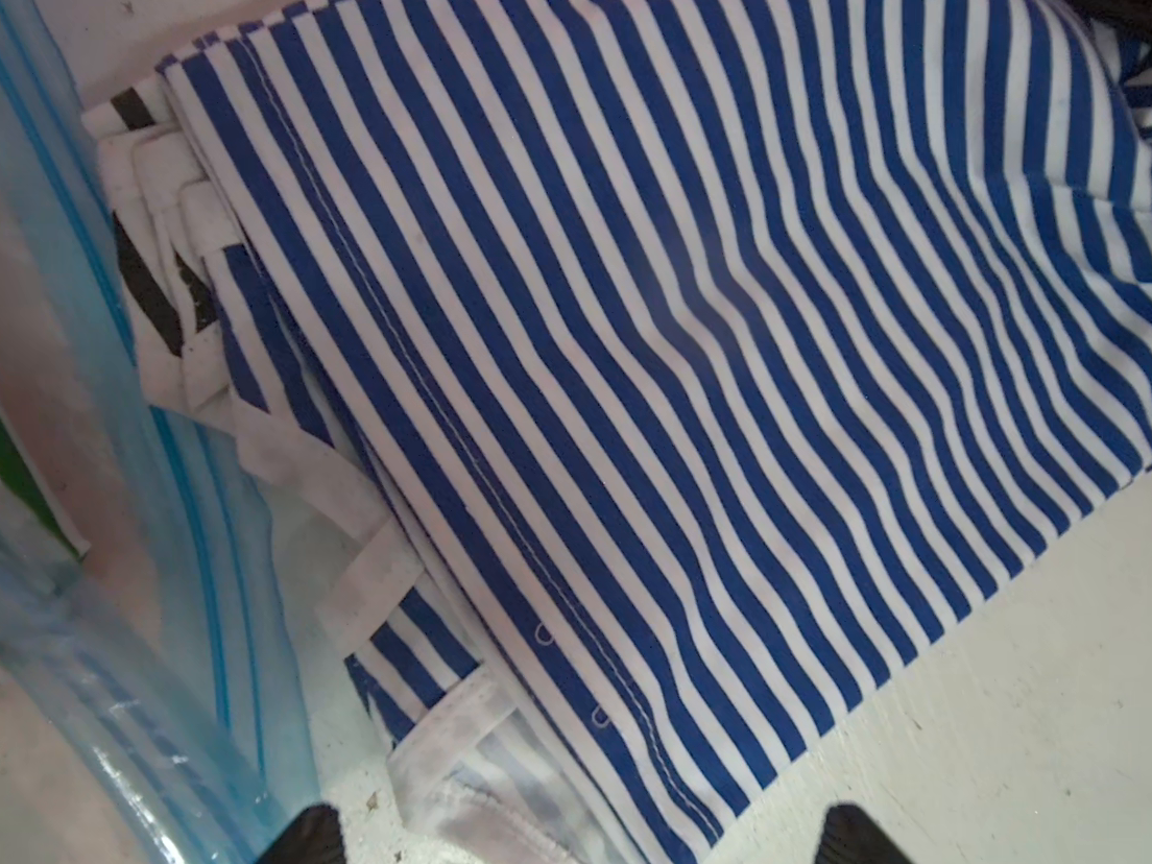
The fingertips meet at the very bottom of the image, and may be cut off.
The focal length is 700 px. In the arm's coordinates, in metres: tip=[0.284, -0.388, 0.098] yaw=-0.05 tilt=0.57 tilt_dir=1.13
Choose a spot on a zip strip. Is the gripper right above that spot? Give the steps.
Zip strip: pixel (212, 543)
Going straight down, the gripper lands at: (507, 717)
Gap right in the picture ≈ -0.065 m
Gap up in the picture ≈ 0.035 m
Picture right, in the arm's axes = (cos(yaw), sin(yaw)) = (cos(-0.05), sin(-0.05)) = (0.999, -0.050)
Picture up, in the arm's axes = (-sin(yaw), cos(yaw)) = (0.050, 0.999)
Move = gap right × picture right + gap up × picture up = -0.065 × (0.999, -0.050) + 0.035 × (0.050, 0.999) = (-0.063, 0.038) m
Goal = tip + move = (0.284, -0.388) + (-0.063, 0.038) = (0.221, -0.350) m
Length of the move = √((-0.063)² + 0.038²) = 0.074 m
Lined up (within 0.02 m)? 0.074 ≥ 0.02, so no
